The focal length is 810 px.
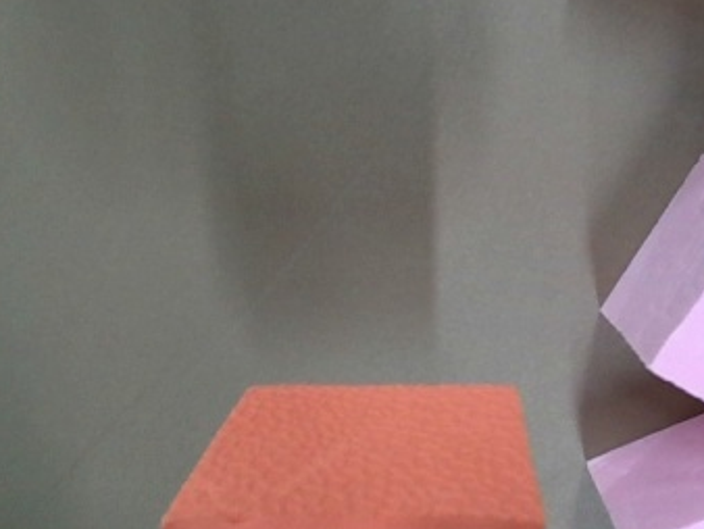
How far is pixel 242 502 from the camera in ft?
0.43

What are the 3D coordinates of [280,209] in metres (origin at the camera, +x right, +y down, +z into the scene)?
(-0.023, -0.018, 0.272)

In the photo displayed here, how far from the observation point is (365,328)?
27.8cm

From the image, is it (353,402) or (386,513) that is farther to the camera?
(353,402)

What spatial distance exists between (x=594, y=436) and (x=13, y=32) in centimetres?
23.6

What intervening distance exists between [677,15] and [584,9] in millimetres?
30

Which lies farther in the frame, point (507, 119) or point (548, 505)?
point (548, 505)

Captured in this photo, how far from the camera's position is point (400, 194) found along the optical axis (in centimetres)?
26.8

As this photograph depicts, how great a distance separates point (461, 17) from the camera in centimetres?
25.6

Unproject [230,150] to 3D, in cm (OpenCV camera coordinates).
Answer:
(-3.9, -3.7, 26.9)

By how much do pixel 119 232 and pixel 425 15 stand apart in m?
0.12

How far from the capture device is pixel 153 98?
268 millimetres

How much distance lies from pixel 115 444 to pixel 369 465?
0.582ft

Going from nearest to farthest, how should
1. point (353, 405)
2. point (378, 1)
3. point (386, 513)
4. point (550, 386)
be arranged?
1. point (386, 513)
2. point (353, 405)
3. point (378, 1)
4. point (550, 386)

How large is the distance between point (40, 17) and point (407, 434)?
191 mm

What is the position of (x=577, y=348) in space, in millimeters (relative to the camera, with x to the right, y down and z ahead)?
(79, 29, 275)

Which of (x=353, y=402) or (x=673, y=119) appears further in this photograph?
(x=673, y=119)

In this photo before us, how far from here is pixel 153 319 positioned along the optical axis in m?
0.28

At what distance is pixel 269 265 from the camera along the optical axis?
276mm

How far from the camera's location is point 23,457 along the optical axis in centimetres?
29.7

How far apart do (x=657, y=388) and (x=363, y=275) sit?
0.11 meters

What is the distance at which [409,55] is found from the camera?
259 mm

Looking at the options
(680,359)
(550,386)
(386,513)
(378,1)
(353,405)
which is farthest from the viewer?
(550,386)
